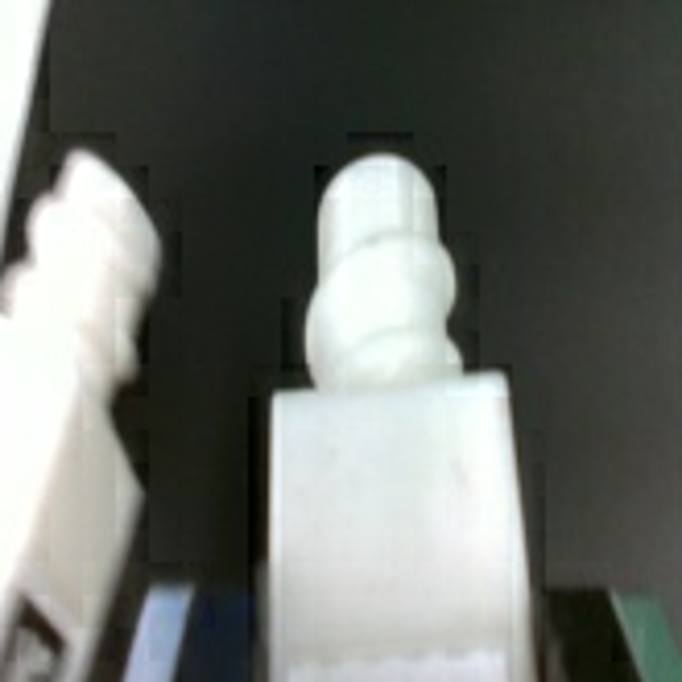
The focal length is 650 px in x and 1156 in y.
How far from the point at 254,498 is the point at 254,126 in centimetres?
5.7

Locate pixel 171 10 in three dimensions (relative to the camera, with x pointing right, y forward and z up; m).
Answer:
(-0.047, 0.180, 0.052)

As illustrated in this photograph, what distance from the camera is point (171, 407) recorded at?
146 mm

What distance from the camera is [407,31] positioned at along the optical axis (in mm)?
173

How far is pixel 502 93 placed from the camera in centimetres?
16.5

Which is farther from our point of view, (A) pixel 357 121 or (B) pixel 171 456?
(A) pixel 357 121

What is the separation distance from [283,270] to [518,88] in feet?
0.217

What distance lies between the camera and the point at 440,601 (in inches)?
3.07

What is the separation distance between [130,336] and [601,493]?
99 mm

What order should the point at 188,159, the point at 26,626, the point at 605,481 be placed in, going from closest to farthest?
1. the point at 26,626
2. the point at 605,481
3. the point at 188,159

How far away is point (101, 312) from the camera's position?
129 millimetres

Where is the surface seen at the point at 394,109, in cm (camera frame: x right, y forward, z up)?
(1.4, 16.6, 3.3)

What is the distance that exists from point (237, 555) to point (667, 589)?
86 millimetres

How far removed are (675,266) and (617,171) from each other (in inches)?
0.73

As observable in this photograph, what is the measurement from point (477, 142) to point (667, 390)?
0.054 meters

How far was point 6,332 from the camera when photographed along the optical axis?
11.9 centimetres

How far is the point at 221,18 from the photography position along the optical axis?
0.584ft

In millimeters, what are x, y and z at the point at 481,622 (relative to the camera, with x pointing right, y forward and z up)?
(17, 78, -19)

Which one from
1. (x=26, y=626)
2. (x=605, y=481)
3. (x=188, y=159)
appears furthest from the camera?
(x=188, y=159)

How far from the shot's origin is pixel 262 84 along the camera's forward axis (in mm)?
171

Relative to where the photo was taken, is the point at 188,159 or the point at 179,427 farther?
the point at 188,159

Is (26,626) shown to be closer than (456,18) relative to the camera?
Yes

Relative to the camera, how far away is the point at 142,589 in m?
0.135
